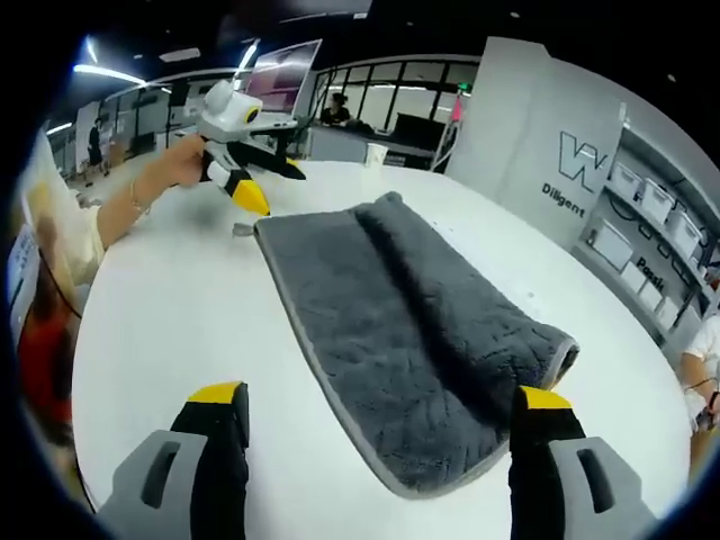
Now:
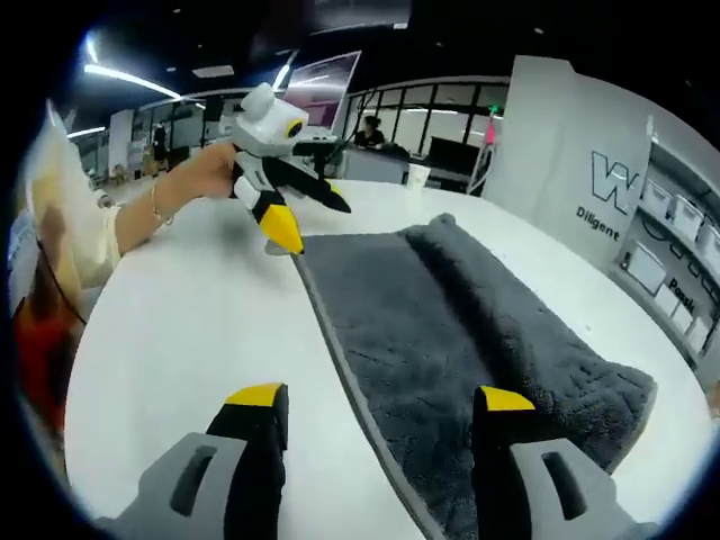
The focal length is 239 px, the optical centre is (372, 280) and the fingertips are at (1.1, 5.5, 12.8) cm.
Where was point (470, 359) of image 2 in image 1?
[403, 319]
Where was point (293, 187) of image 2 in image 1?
[257, 165]
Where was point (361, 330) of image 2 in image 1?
[317, 304]
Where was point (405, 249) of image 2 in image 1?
[354, 226]
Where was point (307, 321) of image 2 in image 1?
[270, 298]
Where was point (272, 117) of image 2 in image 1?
[233, 109]
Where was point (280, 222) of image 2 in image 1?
[250, 194]
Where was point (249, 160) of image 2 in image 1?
[216, 147]
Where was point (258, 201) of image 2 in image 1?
[229, 179]
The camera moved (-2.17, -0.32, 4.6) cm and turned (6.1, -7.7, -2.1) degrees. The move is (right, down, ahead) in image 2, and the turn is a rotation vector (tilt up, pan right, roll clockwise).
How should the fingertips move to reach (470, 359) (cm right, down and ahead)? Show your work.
In image 1: (403, 319)
Lens distortion: too large to triangulate
Depth ≈ 16.0 cm
Right of the camera ≈ 7.3 cm
Down from the camera ≈ 5.8 cm
From the fingertips = (right, down, depth) - fingertips = (7.3, 5.8, 16.0) - (1.1, 5.5, 12.8) = (6.2, 0.3, 3.2) cm
Between the fingers? no
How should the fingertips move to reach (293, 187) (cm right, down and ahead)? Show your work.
In image 1: (257, 165)
Lens distortion: too large to triangulate
Depth ≈ 28.8 cm
Right of the camera ≈ -10.7 cm
Down from the camera ≈ -12.5 cm
From the fingertips = (right, down, depth) - fingertips = (-10.7, -12.5, 28.8) - (1.1, 5.5, 12.8) = (-11.8, -18.0, 16.0) cm
Between the fingers? no
